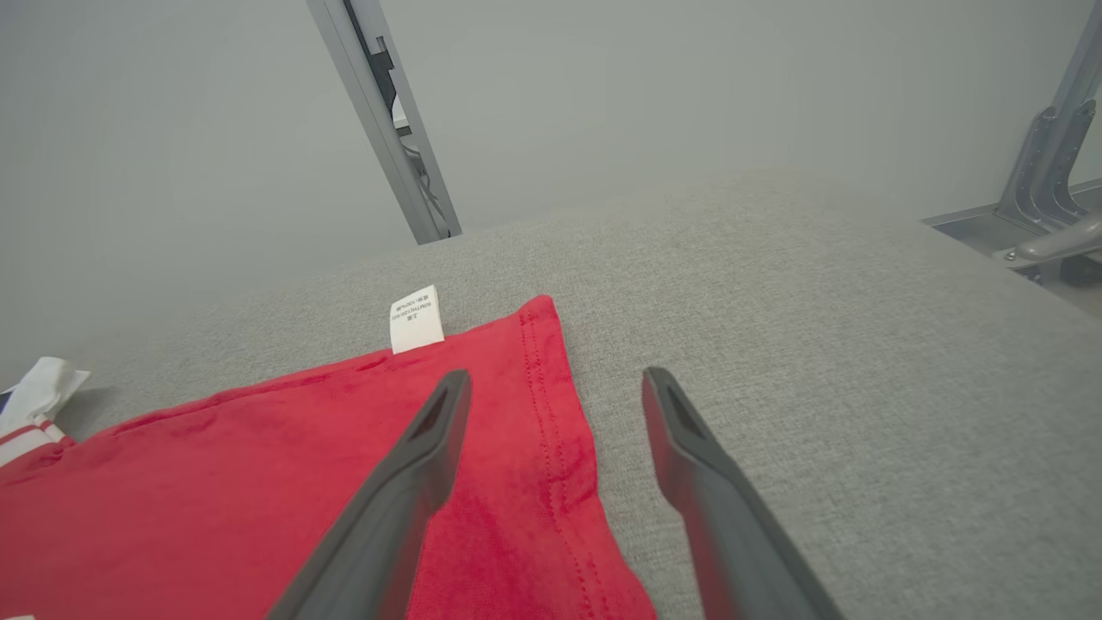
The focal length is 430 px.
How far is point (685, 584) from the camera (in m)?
0.121
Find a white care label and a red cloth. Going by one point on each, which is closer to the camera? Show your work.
White care label: pixel (415, 311), depth ~ 21.0 cm
Red cloth: pixel (166, 519), depth ~ 16.0 cm
Depths: 16.0 < 21.0
Closer: red cloth
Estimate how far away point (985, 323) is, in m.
0.178
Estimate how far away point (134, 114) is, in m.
0.497
